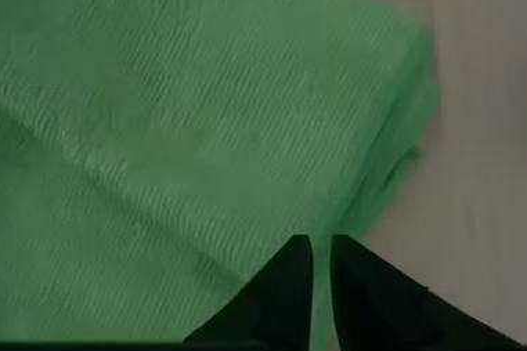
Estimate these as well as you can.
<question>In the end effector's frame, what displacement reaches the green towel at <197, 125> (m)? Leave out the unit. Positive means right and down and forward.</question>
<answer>[-0.043, -0.019, 0.065]</answer>
